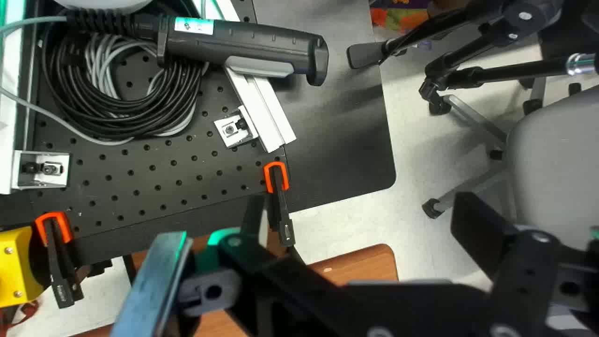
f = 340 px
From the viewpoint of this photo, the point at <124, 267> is 1127 mm away.
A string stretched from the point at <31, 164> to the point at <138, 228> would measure 133 mm.
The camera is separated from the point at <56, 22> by 373 mm.
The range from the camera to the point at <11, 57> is 358 mm.
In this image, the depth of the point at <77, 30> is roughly 374 mm.
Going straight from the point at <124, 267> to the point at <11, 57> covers 928 mm.
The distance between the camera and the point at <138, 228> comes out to 427 mm.
